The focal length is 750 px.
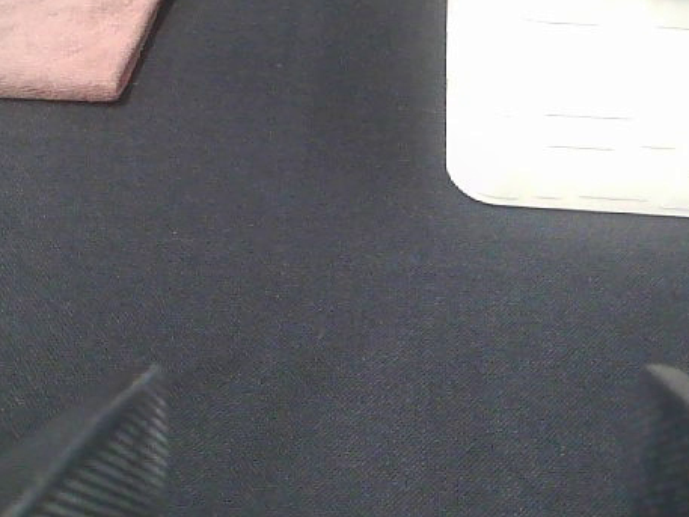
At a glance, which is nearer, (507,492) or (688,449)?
(688,449)

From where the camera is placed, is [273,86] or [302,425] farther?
[273,86]

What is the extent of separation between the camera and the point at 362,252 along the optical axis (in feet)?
1.441

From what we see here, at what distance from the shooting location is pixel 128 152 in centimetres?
48.8

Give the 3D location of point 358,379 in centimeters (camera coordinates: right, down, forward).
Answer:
(0.7, 6.2, 39.2)

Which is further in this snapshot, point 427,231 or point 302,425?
point 427,231

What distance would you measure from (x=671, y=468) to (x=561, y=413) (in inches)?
11.29

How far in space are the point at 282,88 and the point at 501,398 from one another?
26.6 centimetres

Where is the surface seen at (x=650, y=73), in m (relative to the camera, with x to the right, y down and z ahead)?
(0.145, -0.088, 0.348)

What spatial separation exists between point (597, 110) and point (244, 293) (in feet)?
0.696

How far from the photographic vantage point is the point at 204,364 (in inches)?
15.70

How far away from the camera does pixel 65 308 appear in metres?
0.421

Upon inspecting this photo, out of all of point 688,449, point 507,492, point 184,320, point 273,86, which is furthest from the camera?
point 273,86

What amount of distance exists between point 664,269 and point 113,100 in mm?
366

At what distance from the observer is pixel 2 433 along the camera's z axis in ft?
1.245

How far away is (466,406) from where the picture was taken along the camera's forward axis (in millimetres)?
381

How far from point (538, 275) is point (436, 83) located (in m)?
0.171

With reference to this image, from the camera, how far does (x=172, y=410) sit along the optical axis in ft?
1.259

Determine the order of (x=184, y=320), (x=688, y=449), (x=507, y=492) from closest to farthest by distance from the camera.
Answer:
(x=688, y=449) → (x=507, y=492) → (x=184, y=320)

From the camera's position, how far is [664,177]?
1.363 ft

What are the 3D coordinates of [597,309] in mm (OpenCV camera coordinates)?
(141, 29, 413)

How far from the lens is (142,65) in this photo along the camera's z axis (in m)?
0.537

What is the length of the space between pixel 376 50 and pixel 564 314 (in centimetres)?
24.9
